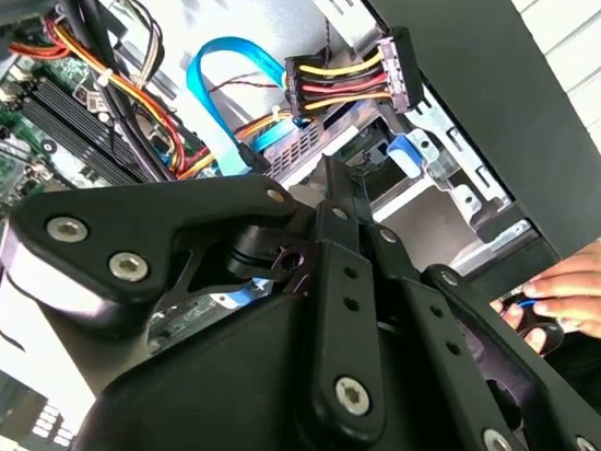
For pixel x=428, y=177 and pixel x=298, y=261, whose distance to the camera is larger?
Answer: pixel x=428, y=177
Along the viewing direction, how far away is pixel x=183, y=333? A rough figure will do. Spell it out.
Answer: forty-three centimetres
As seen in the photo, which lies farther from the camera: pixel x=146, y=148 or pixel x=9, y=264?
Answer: pixel x=146, y=148
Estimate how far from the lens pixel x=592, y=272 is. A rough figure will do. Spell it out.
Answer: thirty-eight centimetres
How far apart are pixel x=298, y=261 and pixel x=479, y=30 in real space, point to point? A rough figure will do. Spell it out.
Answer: ten centimetres
